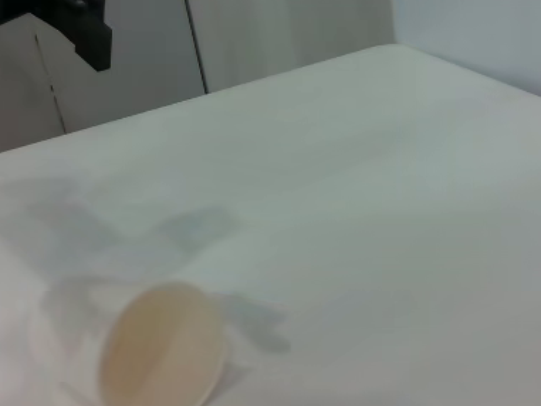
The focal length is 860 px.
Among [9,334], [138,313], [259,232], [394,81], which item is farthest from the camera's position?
[394,81]

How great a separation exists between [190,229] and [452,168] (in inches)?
7.79

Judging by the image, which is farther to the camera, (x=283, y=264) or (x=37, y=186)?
(x=37, y=186)

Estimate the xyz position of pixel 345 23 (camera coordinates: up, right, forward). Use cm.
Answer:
(31.4, 13.2, 149.2)

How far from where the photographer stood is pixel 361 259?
537 mm

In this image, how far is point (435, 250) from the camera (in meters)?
0.53

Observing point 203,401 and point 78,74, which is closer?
point 203,401

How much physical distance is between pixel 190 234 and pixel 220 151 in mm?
143

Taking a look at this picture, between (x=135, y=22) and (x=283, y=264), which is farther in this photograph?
(x=135, y=22)

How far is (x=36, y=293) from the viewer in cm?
55.9

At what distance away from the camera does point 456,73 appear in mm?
815

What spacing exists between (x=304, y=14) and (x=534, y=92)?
2.899 ft

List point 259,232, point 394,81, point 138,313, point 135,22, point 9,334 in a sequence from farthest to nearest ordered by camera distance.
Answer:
point 135,22 → point 394,81 → point 259,232 → point 9,334 → point 138,313

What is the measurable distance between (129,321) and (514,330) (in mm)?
200

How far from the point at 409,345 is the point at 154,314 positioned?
5.51 inches

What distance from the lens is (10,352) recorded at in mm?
503

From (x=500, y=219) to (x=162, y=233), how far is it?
0.23 metres

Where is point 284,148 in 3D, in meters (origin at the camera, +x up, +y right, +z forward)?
(0.045, 0.012, 0.712)

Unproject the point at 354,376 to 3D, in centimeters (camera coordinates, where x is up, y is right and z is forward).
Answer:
(-8.8, 4.2, 43.7)

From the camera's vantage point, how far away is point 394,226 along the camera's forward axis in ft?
1.86

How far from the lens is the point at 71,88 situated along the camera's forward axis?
6.403ft

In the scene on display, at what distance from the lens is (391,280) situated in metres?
0.51

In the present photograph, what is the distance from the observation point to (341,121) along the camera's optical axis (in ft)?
2.45
